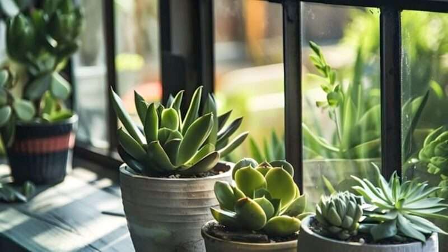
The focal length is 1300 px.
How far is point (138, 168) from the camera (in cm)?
157.4
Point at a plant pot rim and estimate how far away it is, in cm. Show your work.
Position in the image: (310, 232)
Edges: (300, 230), (435, 236)
Size in the image = sqrt((435 - 300)^2 + (236 - 230)^2) = 135 px
Real size: about 14.5 cm
Distance = focal length * real size / size in the image = 1300 * 14.5 / 135 = 139.6 cm
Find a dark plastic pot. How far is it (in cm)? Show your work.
Position in the image: (42, 151)
Edges: (12, 176), (77, 121)
Size in the image = sqrt((77 - 12)^2 + (176 - 121)^2) = 85 px
Real size: about 13.2 cm
Distance = focal length * real size / size in the image = 1300 * 13.2 / 85 = 201.9 cm
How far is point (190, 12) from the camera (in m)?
1.90
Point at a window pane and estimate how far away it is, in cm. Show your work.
Position in the image: (340, 95)
Edges: (337, 188), (342, 6)
Size in the image = sqrt((342 - 337)^2 + (188 - 6)^2) = 182 px
Real size: about 23.3 cm
Distance = focal length * real size / size in the image = 1300 * 23.3 / 182 = 166.4 cm
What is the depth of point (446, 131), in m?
1.48
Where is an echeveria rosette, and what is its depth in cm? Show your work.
Position in the image: (175, 136)
Edges: (118, 136), (246, 136)
Size in the image = 246 - 118 = 128 px
Real size: about 15.3 cm
Distance = focal length * real size / size in the image = 1300 * 15.3 / 128 = 155.4 cm
